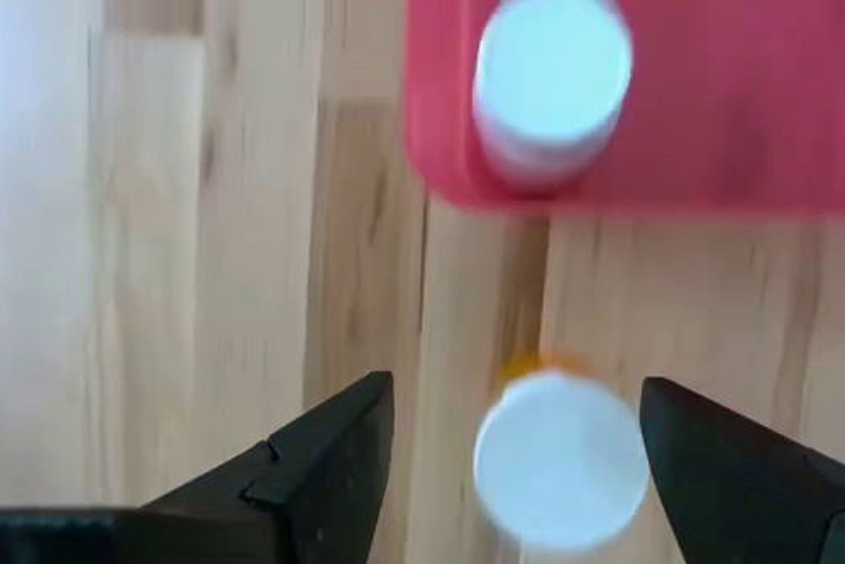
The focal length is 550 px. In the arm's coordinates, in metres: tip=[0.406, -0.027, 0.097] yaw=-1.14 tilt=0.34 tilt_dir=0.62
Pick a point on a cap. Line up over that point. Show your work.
Cap: pixel (561, 461)
Going straight down, the gripper lands at: (524, 379)
Error right in the picture ~ 0.010 m
Error up in the picture ~ -0.021 m
Picture right, in the arm's axes = (cos(yaw), sin(yaw)) = (cos(-1.14), sin(-1.14)) = (0.418, -0.909)
Picture up, in the arm's axes = (-sin(yaw), cos(yaw)) = (0.909, 0.418)
Move = error right * picture right + error up * picture up = 0.010 * (0.418, -0.909) + (-0.021) * (0.909, 0.418) = (-0.015, -0.018) m
Target = tip + move = (0.406, -0.027) + (-0.015, -0.018) = (0.391, -0.045) m
Distance to move = sqrt((-0.015)**2 + (-0.018)**2) = 0.023 m
Lined up already (within 0.02 m)? 0.023 >= 0.02, so no
